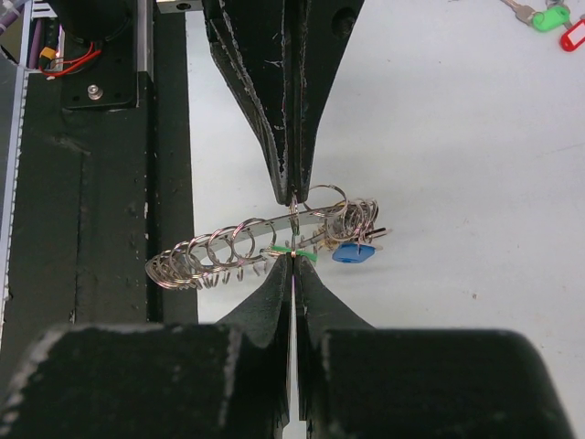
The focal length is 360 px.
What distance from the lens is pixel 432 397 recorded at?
0.030 metres

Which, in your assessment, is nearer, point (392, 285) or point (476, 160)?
point (392, 285)

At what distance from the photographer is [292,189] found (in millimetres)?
158

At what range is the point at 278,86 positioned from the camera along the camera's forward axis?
12.1 cm

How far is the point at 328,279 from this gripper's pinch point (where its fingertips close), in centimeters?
17.7

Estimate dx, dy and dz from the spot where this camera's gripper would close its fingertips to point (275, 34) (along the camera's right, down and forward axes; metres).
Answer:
(-0.005, -0.074, -0.041)

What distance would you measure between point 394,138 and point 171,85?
239 millimetres

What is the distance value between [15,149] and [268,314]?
378 mm

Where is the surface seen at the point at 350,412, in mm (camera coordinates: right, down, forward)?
(4, 16, 30)

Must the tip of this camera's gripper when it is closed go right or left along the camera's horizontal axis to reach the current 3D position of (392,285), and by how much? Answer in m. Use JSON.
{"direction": "right", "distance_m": 0.087}

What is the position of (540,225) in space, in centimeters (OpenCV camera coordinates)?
(23.5, 0.3, 34.1)

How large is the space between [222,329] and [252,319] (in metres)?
0.048

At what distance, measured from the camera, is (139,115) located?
35.3 cm

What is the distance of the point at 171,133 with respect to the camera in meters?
0.361

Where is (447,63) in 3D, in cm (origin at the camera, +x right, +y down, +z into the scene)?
(16.5, -17.4, 38.8)

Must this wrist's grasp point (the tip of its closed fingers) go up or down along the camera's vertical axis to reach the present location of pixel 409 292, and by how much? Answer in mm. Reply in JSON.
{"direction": "down", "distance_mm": 46}

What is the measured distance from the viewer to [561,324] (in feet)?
1.039

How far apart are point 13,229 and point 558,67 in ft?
1.903

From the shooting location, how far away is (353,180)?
1.136 ft

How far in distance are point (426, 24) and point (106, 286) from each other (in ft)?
1.411

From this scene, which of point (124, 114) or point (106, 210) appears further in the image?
point (124, 114)

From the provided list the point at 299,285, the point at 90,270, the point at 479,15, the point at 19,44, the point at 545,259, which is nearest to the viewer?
the point at 299,285

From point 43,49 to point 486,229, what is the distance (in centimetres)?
48.3

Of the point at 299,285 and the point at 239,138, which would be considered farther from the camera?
the point at 239,138

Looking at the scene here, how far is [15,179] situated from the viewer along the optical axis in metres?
0.332

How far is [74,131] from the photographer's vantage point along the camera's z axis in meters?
0.345

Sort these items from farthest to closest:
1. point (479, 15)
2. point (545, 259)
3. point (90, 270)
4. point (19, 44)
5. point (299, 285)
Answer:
point (479, 15) → point (19, 44) → point (545, 259) → point (90, 270) → point (299, 285)
